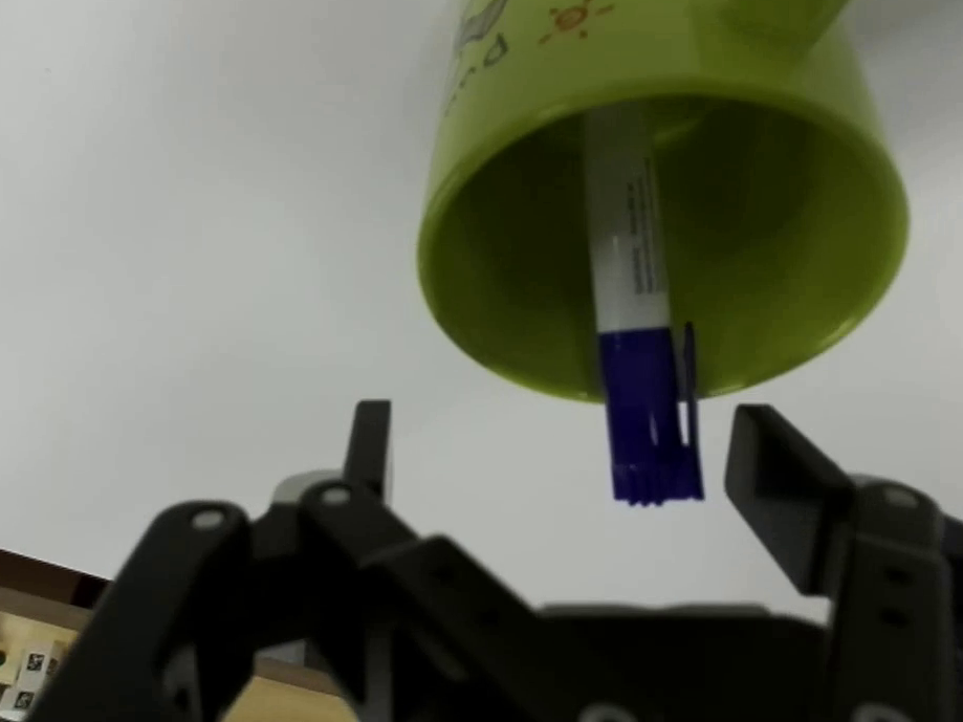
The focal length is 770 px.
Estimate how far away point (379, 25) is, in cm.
21.4
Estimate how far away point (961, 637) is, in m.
0.12
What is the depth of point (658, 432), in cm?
16.2
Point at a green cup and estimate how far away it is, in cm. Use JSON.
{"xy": [756, 219], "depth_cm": 18.5}
